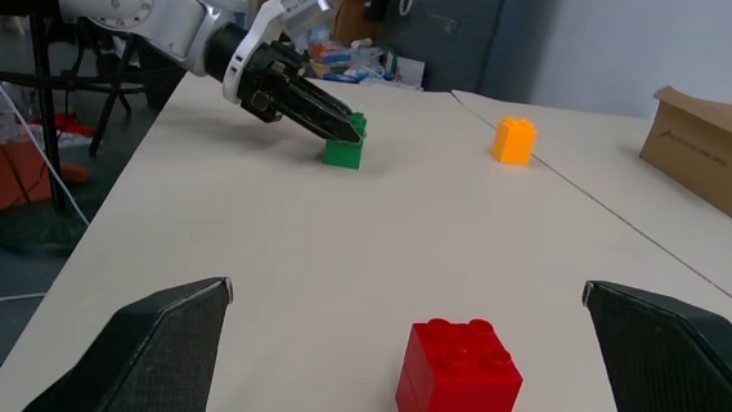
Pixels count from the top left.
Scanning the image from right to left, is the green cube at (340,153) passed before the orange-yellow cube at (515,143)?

no

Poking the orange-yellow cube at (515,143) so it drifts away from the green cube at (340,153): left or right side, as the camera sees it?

left

